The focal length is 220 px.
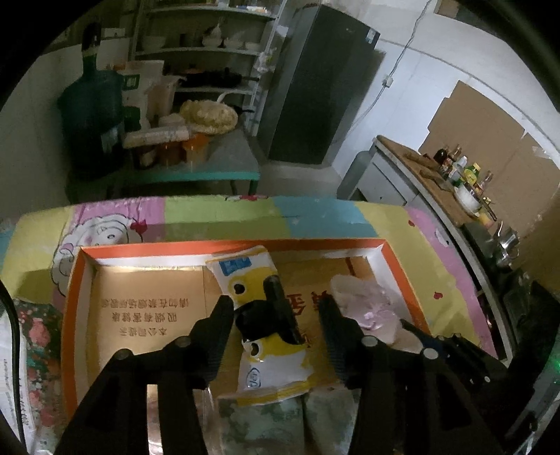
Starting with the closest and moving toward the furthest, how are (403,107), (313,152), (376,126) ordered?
(403,107) → (376,126) → (313,152)

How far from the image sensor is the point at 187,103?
1.00 metres

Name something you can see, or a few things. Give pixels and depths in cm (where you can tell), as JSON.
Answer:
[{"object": "greenish floral pack", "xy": [280, 420], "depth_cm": 9.7}, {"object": "orange-rimmed box", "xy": [75, 308]}]

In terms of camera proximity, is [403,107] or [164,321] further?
[403,107]

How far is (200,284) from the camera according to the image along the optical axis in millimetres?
165

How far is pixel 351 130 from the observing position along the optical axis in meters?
1.75

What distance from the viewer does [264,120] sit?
5.701 feet

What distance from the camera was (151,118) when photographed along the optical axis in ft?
2.80

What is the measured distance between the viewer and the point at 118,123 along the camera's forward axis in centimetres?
51.7

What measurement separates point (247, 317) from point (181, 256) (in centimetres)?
7.6

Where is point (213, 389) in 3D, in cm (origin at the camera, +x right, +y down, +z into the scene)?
(-4.4, 9.9, 11.9)

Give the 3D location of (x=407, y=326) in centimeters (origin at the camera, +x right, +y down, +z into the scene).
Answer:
(11.0, 6.9, 14.9)

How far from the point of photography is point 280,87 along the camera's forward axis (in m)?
1.40

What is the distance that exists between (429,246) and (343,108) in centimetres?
179.3

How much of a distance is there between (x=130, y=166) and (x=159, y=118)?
1.548ft

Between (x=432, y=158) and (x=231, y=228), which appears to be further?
(x=432, y=158)

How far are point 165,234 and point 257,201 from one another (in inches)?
4.50

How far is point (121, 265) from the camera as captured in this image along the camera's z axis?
0.14 meters
